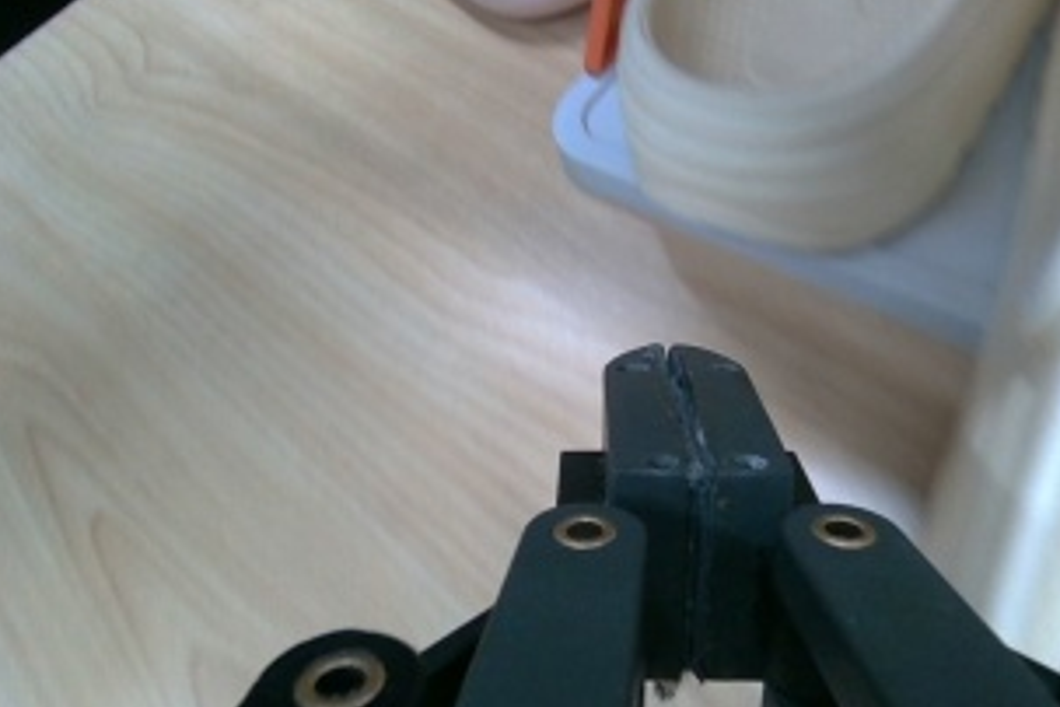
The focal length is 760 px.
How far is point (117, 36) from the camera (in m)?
0.342
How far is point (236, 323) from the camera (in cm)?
24.0
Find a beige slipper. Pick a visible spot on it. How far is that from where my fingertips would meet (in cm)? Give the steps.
Where the fingertips would meet: at (667, 414), depth ≈ 11.2 cm
Beige slipper: at (813, 110), depth ≈ 15.1 cm
Ahead = object depth - fingertip depth = 15.1 - 11.2 = 3.9 cm
Right of the fingertips ≈ 3.2 cm
Down from the fingertips ≈ -5.8 cm
Total distance = √(ahead² + right² + down²) = √(3.9² + 3.2² + (-5.8)²) = 7.7 cm
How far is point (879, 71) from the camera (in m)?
0.147
